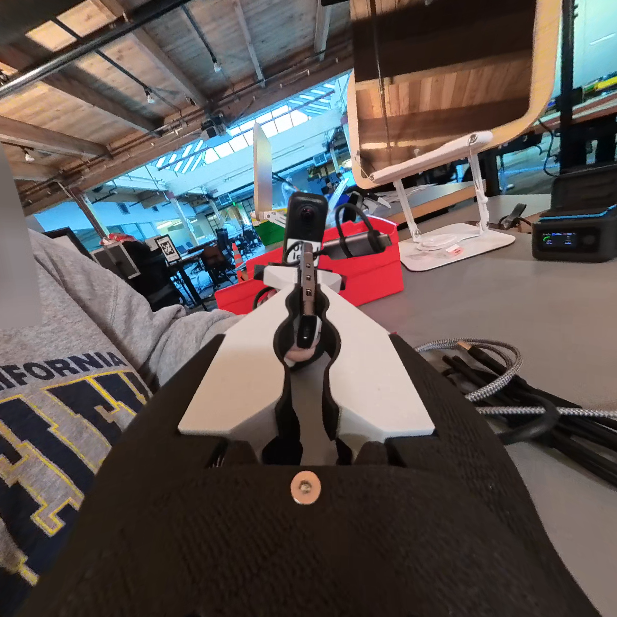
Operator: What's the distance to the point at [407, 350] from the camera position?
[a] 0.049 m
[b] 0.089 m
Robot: [b] 0.089 m
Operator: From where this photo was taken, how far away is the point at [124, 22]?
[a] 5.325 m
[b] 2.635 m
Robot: [b] 2.635 m
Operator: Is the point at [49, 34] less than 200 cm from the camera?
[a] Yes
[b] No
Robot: [b] No
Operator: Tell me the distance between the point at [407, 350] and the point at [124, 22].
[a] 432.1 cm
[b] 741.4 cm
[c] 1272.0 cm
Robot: [a] 432.1 cm
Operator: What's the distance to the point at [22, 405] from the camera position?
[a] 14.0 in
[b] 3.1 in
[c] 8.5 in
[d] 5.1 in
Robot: [c] 8.5 in
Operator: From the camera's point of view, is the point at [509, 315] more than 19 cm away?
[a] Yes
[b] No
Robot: [a] Yes
